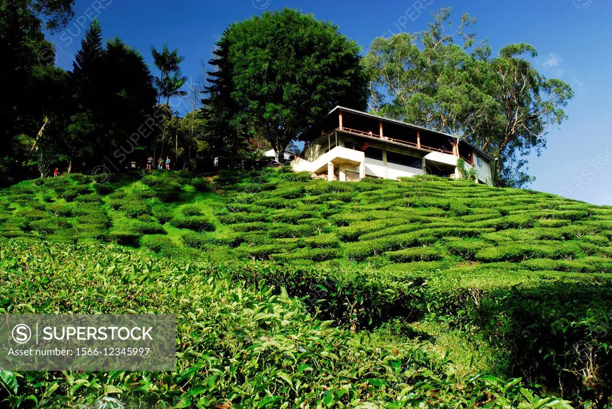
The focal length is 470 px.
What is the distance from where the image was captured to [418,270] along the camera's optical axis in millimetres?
11852

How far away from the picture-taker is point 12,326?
287cm

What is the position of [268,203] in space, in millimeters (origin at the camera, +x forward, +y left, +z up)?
(20016, 1608, 26)

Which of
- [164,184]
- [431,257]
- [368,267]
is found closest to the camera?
[368,267]

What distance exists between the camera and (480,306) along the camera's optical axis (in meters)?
6.18

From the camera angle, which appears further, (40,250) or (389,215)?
(389,215)

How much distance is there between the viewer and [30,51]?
21188 mm

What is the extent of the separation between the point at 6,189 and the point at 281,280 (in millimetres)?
19410

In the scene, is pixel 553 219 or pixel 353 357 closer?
pixel 353 357

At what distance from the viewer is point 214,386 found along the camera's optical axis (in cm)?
272

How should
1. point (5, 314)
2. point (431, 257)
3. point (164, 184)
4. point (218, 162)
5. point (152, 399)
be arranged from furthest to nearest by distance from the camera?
point (218, 162) > point (164, 184) > point (431, 257) > point (5, 314) > point (152, 399)

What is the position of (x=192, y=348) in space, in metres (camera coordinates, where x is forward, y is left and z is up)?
(3.13, 0.76, -0.97)

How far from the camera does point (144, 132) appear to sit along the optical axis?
89.8 ft

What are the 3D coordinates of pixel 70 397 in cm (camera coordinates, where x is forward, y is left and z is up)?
(242, 122, -101)

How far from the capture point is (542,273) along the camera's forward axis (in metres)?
11.4

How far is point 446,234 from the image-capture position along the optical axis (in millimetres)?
15781

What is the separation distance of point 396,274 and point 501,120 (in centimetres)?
3199

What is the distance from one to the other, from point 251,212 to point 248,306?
15406 mm

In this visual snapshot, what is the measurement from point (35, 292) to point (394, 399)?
2.78 m

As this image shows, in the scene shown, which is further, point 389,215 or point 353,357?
point 389,215

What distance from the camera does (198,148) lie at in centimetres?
3859

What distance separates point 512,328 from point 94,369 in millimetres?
4365

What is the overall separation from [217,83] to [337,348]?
2845 cm
